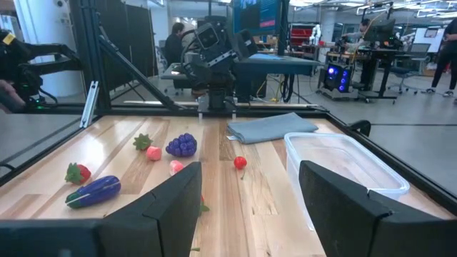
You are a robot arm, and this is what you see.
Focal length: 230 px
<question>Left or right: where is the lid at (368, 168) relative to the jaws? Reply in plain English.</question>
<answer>The side of the gripper that the lid is on is the right.</answer>
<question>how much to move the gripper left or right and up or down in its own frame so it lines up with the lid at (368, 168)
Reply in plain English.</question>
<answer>To center the lid at (368, 168) on the tool axis, the gripper moves 204 millimeters to the right and 126 millimeters down.</answer>
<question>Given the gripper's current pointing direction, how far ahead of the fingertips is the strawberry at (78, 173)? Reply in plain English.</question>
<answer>The approach-axis offset between the TCP and the strawberry at (78, 173) is 242 millimeters.</answer>
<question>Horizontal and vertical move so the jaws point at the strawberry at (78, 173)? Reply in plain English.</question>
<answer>The in-plane displacement between the gripper axis and the strawberry at (78, 173) amounts to 266 millimeters to the left and 151 millimeters down.</answer>
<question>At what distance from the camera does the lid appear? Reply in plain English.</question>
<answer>In camera coordinates, the lid has a depth of 358 millimeters.</answer>
